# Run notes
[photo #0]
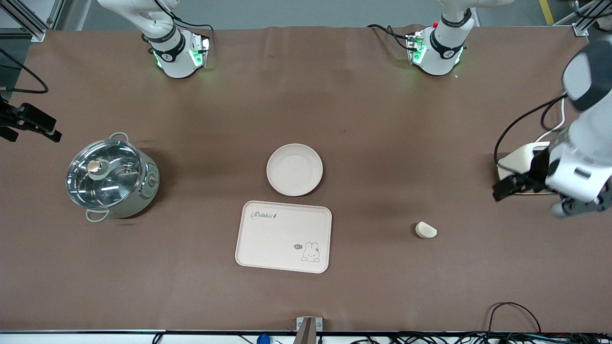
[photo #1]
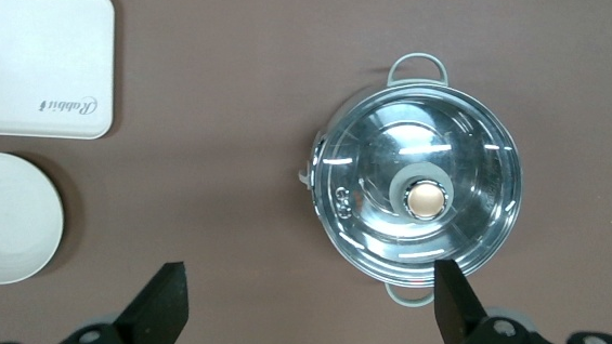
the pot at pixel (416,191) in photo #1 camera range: 44.7 cm
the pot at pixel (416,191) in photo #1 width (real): 25.5 cm
